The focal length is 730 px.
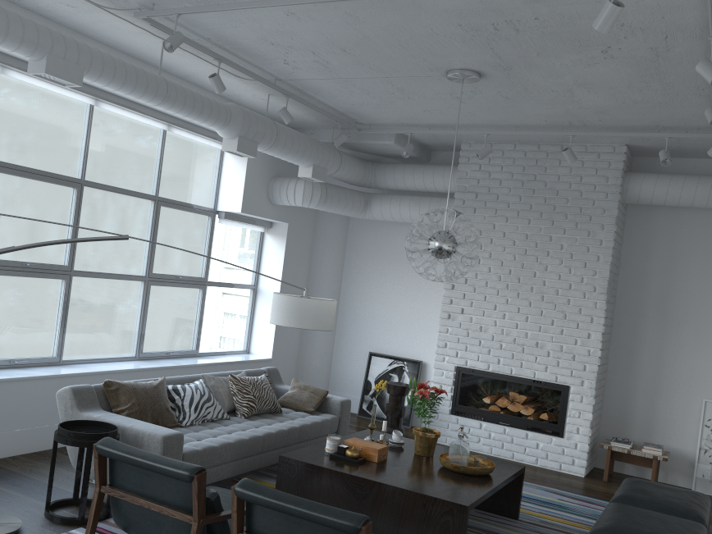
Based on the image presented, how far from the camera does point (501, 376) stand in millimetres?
7452

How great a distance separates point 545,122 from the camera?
6.60 m

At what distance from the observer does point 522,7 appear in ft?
13.3

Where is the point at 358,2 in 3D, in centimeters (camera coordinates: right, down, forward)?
(1, -154, 425)

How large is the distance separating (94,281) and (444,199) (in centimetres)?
1771

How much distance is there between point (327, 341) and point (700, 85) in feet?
17.0

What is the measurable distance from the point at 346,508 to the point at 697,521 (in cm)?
212

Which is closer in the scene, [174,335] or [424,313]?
[424,313]

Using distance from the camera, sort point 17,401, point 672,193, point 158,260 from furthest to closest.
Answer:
point 158,260
point 672,193
point 17,401

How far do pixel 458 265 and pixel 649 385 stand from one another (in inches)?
131

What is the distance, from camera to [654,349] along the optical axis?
24.2 ft

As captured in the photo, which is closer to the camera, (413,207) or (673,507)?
(673,507)

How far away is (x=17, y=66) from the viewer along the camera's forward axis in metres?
5.30

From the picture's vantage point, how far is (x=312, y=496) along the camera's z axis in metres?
4.67

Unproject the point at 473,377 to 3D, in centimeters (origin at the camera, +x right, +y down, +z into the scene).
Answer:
(122, 115, 759)

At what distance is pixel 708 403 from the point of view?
7.11 meters

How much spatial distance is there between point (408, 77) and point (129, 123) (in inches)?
811

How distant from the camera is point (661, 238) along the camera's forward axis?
24.4ft

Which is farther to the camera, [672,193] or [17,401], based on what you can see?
[672,193]

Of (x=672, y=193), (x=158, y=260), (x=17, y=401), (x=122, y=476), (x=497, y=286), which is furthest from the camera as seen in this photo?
(x=158, y=260)

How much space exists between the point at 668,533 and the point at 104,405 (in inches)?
141

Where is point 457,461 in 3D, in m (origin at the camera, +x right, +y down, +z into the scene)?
(0.70, 1.35, 5.06)

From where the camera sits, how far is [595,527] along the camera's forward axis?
398 cm
